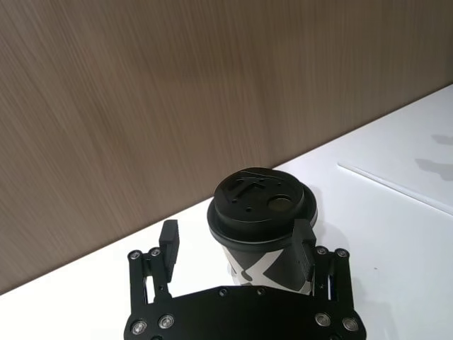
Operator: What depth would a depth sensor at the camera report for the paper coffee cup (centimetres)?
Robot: approximately 20 centimetres
